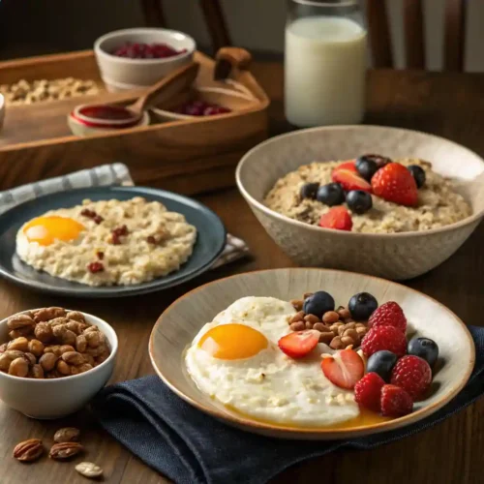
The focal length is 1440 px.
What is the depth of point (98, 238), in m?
1.210
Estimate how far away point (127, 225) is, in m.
1.235
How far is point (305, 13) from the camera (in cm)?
149.5
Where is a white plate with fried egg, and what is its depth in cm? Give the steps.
Pixel: (277, 384)
Edges: (149, 349), (474, 358)
Apparent size = sqrt((474 - 149)^2 + (358 - 349)^2) = 325 px
Actual size: about 23.5 cm
Depth = focal length * actual size / apparent size = 1440 * 23.5 / 325 = 104.1 cm
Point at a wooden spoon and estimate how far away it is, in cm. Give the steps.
Pixel: (141, 103)
Edges: (83, 122), (197, 73)
Apparent size = sqrt((197 - 83)^2 + (122 - 73)^2) = 124 px
Actual size: about 12.2 cm
Depth = focal length * actual size / apparent size = 1440 * 12.2 / 124 = 141.7 cm
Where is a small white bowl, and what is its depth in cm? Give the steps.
Pixel: (139, 67)
Edges: (98, 65), (196, 45)
Apparent size = sqrt((196 - 98)^2 + (65 - 45)^2) = 100 px
Actual size: about 10.4 cm
Depth = focal length * actual size / apparent size = 1440 * 10.4 / 100 = 149.8 cm
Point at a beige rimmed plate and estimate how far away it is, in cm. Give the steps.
Pixel: (291, 288)
Edges: (152, 335), (474, 349)
Apparent size = sqrt((474 - 152)^2 + (349 - 335)^2) = 322 px
Actual size: about 24.2 cm
Depth = focal length * actual size / apparent size = 1440 * 24.2 / 322 = 108.2 cm
